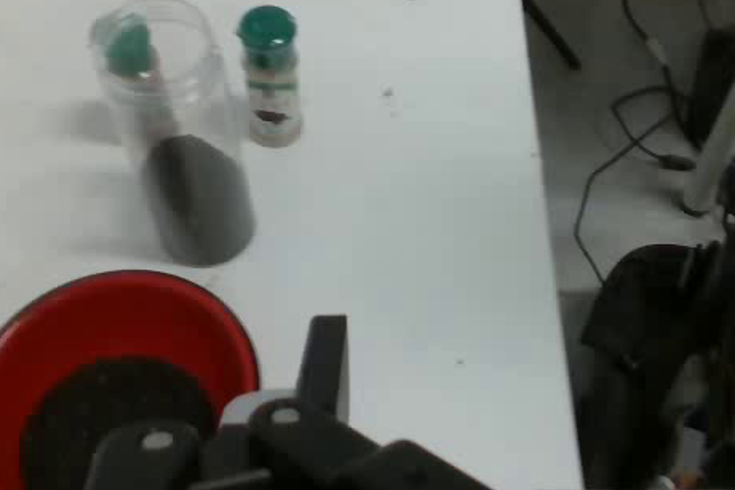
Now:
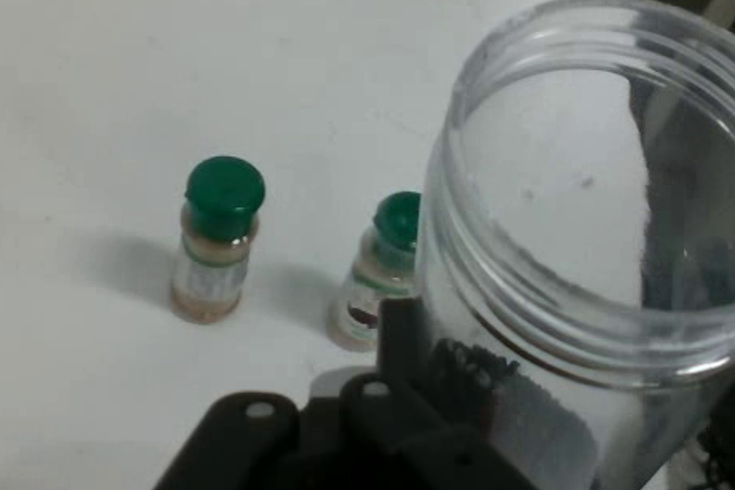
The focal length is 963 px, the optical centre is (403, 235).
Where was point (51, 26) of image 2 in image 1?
out of view
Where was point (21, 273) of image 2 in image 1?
[13, 143]
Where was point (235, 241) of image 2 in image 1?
[144, 75]
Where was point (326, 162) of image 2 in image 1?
[237, 10]
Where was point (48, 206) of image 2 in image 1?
[24, 92]
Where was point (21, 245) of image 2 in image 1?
[9, 123]
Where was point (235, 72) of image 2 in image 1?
out of view
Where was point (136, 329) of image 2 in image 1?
[104, 165]
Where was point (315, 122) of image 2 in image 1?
out of view
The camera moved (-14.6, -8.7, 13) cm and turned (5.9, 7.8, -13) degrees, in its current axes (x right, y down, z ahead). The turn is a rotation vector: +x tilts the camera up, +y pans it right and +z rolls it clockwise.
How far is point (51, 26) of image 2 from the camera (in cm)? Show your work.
In image 1: out of view, so can't triangulate
Depth by eye ~ 61.4 cm
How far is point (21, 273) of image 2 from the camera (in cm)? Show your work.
In image 1: (13, 143)
Lens distortion: small
Corrected for the turn = (13, 143) rotated by (-5.9, -7.8, 13) degrees = (-122, 134)
Parallax in x = -122 - 21 = -143 px
Pixels from centre = -122 - 403 = -525 px
Depth = (focal length * move right - pixels from centre * move ahead) / parallax = (963 * (-14.6) - (-525) * 13) / (-143) = (-14059.8 - (-6825)) / (-143) = -7234.8 / (-143) = 50.6 cm
